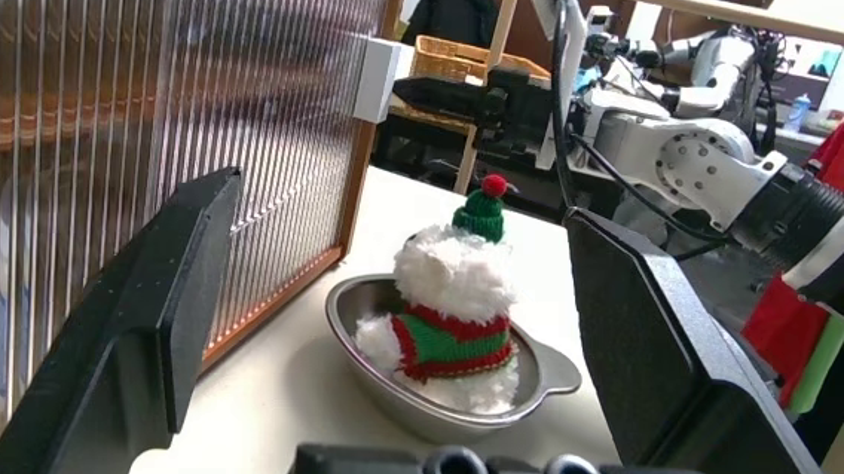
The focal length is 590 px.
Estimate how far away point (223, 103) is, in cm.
26.6
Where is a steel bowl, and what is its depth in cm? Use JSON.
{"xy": [549, 373], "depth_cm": 35.1}
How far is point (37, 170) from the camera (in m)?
0.187
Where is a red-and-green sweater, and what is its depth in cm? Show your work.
Position in the image: (439, 345)
Endpoints: (401, 345), (508, 332)
Span in pixels = √((508 - 401)² + (345 - 332)²) = 108 px
True span ≈ 6.5 cm
Depth = focal length · true span / span in pixels = 590 · 6.5 / 108 = 35.5 cm
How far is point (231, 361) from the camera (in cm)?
35.9
